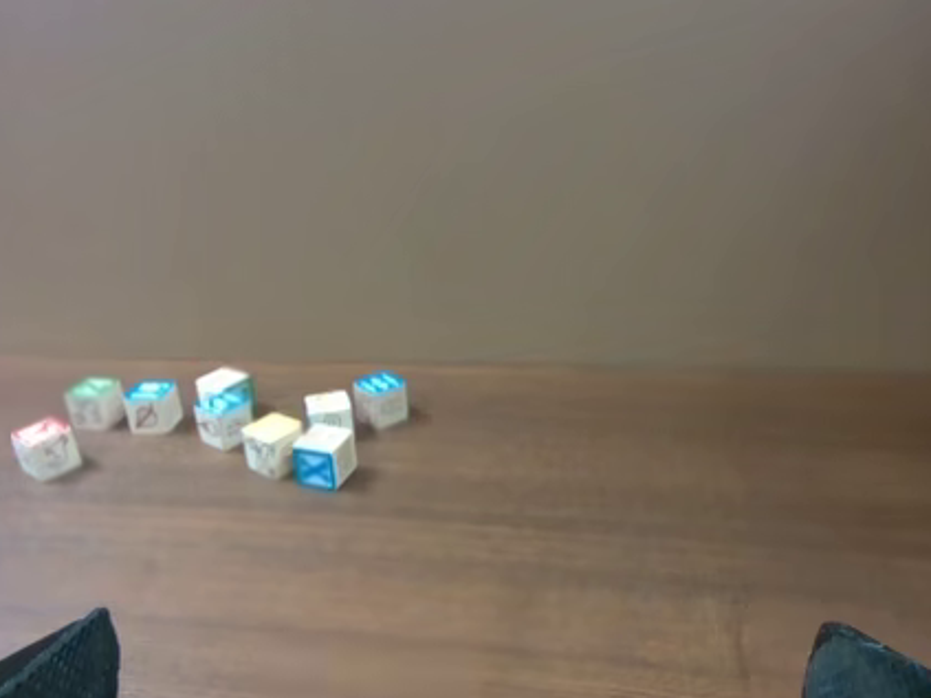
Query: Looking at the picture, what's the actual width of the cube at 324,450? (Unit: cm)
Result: 3.8 cm.
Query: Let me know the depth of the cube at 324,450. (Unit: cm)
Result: 45.7 cm.
